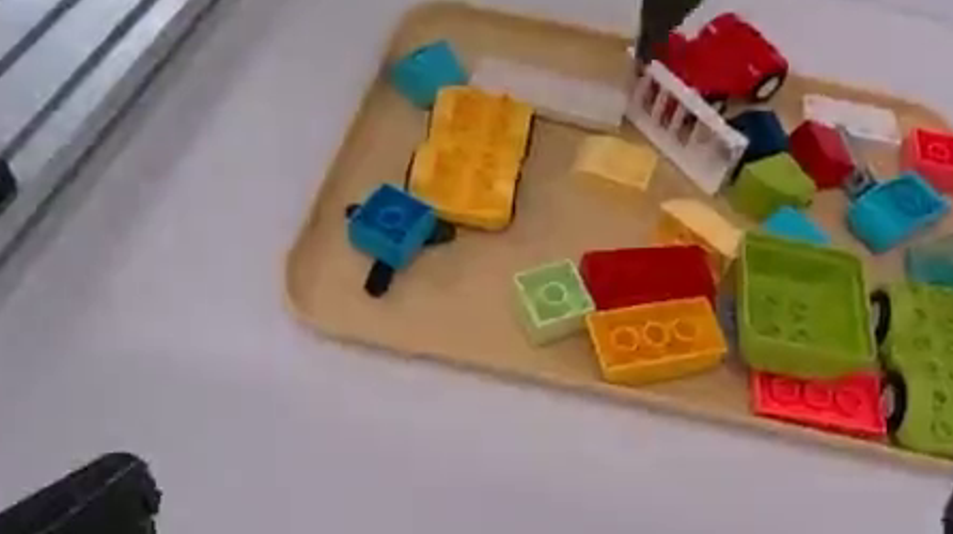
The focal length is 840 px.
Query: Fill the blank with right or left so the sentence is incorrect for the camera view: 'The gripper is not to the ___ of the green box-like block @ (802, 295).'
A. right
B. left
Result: B
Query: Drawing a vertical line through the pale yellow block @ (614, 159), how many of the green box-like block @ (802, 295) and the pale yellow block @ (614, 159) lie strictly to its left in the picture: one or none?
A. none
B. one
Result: A
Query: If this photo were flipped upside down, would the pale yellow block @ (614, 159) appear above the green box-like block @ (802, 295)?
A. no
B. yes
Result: A
